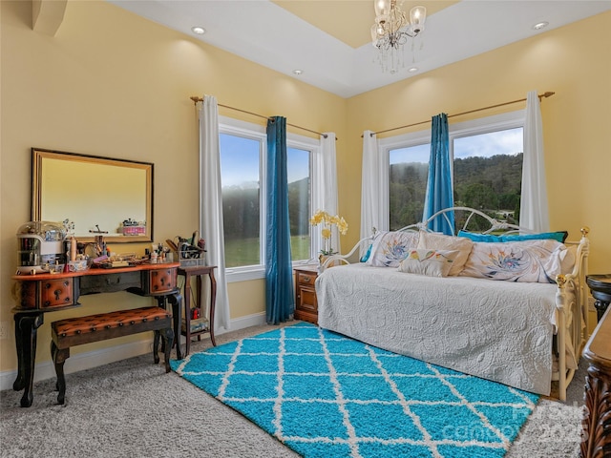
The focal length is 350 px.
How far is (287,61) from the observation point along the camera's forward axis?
3.88m

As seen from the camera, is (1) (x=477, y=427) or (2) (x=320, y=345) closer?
(1) (x=477, y=427)

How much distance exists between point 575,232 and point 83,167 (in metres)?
4.23

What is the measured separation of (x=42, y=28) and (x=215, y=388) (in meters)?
2.85

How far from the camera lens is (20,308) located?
2189 millimetres

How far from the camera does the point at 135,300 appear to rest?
9.95 feet

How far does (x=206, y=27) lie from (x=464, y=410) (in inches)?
145

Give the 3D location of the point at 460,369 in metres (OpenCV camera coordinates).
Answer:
(1.17, 1.06, 2.61)

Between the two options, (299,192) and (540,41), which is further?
(299,192)

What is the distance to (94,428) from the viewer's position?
1.92m

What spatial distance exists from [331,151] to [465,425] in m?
3.47

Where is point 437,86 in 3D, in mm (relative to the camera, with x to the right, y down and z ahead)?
(1540, -1662, 4039)

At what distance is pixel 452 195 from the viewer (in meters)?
3.81

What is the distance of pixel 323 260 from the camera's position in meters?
4.00

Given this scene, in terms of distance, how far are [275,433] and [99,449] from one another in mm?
881

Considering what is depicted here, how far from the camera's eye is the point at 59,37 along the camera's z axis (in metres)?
2.63

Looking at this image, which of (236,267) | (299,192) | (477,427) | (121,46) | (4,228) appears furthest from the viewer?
(299,192)

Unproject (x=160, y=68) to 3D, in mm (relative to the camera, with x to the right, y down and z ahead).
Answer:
(-1321, -1469, 3168)

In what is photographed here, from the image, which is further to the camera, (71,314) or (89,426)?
(71,314)

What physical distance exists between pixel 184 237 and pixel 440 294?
7.72 ft

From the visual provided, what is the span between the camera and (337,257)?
156 inches

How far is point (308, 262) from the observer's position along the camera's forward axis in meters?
4.57

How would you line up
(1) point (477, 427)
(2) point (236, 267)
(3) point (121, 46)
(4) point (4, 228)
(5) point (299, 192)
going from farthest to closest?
(5) point (299, 192) → (2) point (236, 267) → (3) point (121, 46) → (4) point (4, 228) → (1) point (477, 427)
